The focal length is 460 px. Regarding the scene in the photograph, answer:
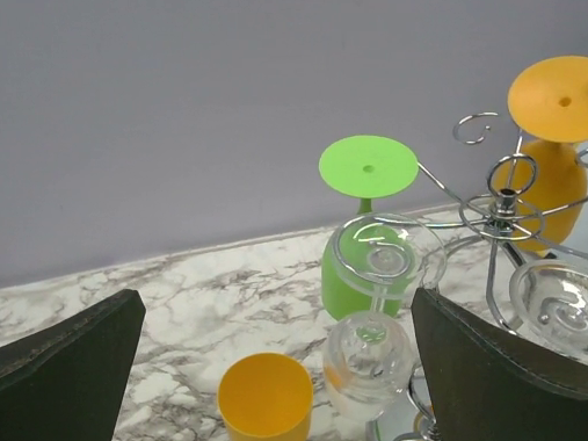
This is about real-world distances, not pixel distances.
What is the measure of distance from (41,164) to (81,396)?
635 millimetres

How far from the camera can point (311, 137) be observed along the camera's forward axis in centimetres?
72.5

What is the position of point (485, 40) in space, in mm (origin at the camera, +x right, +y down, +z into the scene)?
(291, -273, 695)

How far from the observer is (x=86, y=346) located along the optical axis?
10.8 cm

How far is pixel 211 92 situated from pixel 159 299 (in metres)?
0.323

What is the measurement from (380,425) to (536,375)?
0.492 metres

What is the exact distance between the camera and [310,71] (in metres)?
0.657

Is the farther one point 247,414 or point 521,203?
point 247,414

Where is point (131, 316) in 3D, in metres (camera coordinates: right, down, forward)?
(-0.050, 0.029, 0.138)

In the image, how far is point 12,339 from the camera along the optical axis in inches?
25.74

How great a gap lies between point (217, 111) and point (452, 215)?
1.542ft

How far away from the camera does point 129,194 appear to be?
71.0cm

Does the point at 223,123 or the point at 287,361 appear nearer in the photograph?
the point at 287,361

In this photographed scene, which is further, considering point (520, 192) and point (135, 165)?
point (135, 165)

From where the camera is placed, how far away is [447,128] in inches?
30.67

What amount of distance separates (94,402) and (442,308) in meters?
0.094

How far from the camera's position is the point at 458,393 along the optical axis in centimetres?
10.8

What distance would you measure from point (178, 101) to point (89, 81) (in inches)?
4.45

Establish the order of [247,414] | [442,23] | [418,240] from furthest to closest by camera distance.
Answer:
[442,23], [247,414], [418,240]

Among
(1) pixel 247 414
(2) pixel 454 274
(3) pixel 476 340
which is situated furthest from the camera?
(2) pixel 454 274

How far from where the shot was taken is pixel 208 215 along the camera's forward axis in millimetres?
768

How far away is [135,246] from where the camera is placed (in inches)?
30.38

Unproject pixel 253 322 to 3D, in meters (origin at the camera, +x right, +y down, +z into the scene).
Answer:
(-0.060, 0.149, 0.662)
